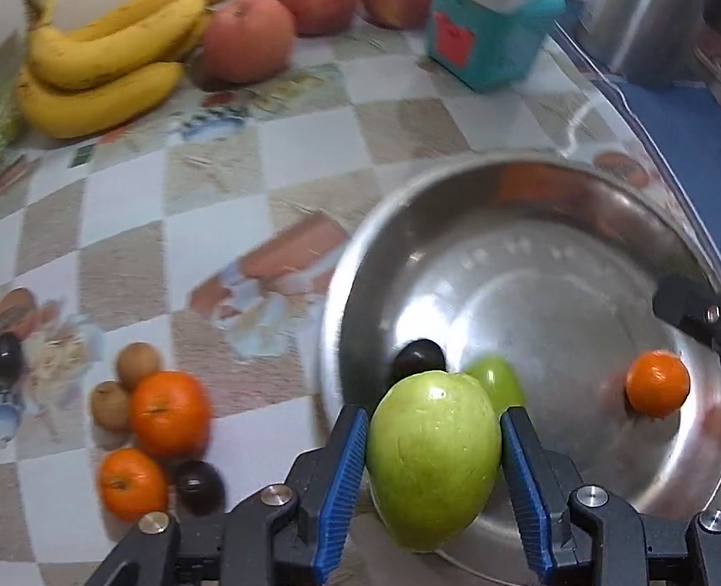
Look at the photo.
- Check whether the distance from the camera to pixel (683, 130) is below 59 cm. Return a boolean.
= True
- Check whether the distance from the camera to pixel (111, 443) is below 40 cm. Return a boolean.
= True
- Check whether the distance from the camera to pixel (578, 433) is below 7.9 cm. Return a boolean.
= False
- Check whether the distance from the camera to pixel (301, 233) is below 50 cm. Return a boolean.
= True
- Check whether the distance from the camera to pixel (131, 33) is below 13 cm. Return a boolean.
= False
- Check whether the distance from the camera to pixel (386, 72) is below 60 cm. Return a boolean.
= True
